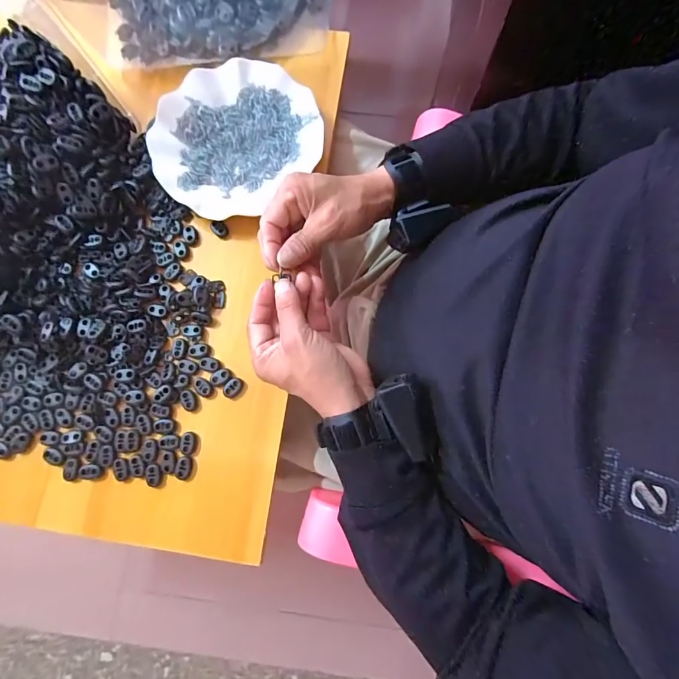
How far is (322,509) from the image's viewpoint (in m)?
0.366

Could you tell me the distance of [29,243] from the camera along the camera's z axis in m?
0.387

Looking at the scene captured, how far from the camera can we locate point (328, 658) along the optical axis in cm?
76.1

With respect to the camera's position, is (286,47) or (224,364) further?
(286,47)

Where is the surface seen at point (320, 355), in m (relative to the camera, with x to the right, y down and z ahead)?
(-0.015, 0.013, 0.308)

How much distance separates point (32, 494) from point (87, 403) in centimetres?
9.6

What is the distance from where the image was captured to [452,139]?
0.371 metres

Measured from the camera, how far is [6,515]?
1.193 feet

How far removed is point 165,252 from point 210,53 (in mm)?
241

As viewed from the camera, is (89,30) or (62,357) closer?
(62,357)

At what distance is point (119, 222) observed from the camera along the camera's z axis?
0.407 metres

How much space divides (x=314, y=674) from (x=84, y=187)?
36.63 inches

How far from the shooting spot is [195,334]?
0.392 metres

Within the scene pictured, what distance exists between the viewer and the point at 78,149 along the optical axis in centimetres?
38.0

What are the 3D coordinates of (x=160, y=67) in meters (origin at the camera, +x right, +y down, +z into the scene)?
(-0.205, -0.313, 0.443)

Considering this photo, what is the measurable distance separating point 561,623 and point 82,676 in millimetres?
993

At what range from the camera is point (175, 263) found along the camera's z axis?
1.335 feet

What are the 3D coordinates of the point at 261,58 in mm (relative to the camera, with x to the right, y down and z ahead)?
(-88, -319, 438)

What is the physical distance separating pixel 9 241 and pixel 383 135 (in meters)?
0.908

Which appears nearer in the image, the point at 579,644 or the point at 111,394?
the point at 579,644

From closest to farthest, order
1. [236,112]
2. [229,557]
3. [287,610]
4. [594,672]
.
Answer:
[594,672] → [229,557] → [236,112] → [287,610]

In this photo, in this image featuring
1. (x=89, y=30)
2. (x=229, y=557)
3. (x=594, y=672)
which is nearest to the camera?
(x=594, y=672)

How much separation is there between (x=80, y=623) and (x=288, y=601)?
428mm
